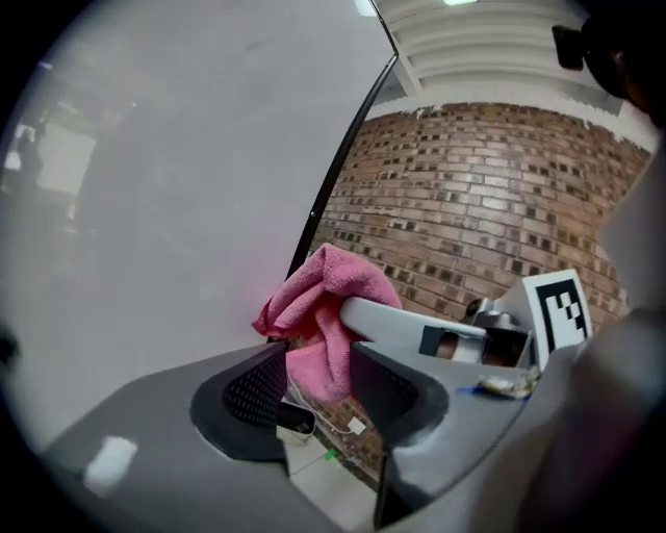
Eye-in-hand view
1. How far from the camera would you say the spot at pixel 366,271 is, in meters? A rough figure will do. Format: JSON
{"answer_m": 0.13}
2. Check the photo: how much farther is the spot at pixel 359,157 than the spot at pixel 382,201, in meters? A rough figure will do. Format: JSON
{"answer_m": 0.18}
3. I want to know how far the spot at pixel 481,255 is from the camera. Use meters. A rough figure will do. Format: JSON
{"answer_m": 0.49}
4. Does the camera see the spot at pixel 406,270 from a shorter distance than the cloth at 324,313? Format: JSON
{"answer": false}
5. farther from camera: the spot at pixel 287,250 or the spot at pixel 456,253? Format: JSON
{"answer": "spot at pixel 456,253"}
